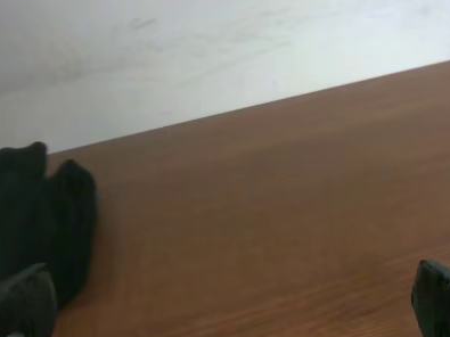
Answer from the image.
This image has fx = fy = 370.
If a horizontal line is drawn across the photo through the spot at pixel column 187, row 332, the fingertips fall above it.
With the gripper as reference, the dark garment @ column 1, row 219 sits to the left.
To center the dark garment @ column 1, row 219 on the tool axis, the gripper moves 199 mm to the left and 116 mm down.
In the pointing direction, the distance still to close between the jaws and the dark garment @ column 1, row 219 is 182 mm.
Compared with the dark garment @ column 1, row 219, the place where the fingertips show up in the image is lower.
